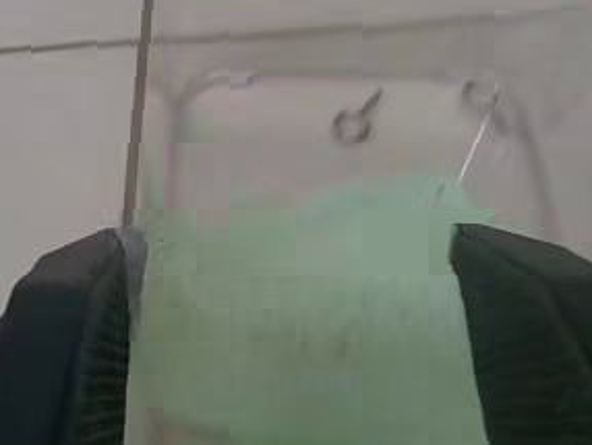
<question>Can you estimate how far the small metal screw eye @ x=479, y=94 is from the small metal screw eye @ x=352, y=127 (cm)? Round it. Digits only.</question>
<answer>4</answer>
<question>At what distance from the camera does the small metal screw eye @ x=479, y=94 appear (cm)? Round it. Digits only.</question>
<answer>24</answer>
